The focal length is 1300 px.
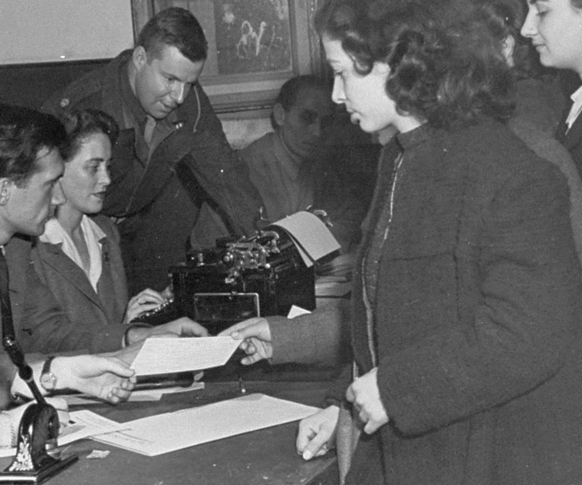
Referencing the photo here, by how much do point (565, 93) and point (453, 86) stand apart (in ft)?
5.48

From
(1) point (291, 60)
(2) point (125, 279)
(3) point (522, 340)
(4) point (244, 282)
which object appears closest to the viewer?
(3) point (522, 340)

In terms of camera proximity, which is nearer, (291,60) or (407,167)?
(407,167)

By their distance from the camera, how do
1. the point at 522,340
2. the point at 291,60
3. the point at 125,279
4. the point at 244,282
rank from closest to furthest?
the point at 522,340, the point at 244,282, the point at 125,279, the point at 291,60

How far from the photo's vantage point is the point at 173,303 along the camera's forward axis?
3.69 metres

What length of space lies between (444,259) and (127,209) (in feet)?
9.59

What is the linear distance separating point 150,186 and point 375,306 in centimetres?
275

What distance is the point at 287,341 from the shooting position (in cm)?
316

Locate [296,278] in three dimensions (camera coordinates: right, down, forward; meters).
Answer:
(0.01, 0.10, 3.43)

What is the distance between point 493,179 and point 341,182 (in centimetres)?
369

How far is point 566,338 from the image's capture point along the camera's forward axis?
1944 mm

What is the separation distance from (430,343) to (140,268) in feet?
10.3

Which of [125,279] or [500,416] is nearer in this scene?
[500,416]

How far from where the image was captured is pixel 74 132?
3.91 m

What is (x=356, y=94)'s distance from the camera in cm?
205

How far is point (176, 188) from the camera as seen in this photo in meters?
4.96

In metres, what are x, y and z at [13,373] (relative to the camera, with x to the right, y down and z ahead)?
(-0.62, 0.29, 2.89)

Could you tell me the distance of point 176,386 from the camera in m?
3.03

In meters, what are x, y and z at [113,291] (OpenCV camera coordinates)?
(-0.57, 0.16, 4.12)

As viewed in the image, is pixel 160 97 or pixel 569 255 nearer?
pixel 569 255

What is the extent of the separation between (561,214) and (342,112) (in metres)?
3.63

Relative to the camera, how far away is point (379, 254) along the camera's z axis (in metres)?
2.05

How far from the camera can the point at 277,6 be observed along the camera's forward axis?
590cm
